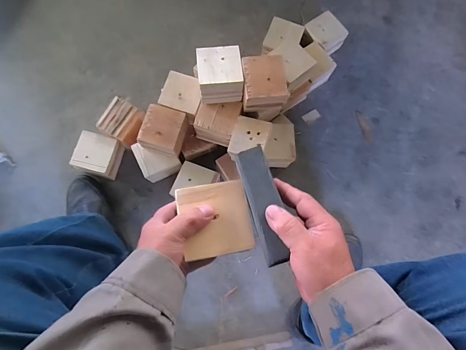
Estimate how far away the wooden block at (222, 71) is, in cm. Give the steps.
Edges: (219, 46), (219, 103)
Real span ~ 12.2 cm
Span in the image = 103 - 46 = 57 px
Focal length ~ 300 px
Depth = focal length * real span / span in the image = 300 * 12.2 / 57 = 64.2 cm
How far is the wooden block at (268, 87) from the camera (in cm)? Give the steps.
Edges: (265, 55), (265, 110)
Real span ~ 11.8 cm
Span in the image = 110 - 55 = 55 px
Depth = focal length * real span / span in the image = 300 * 11.8 / 55 = 64.4 cm
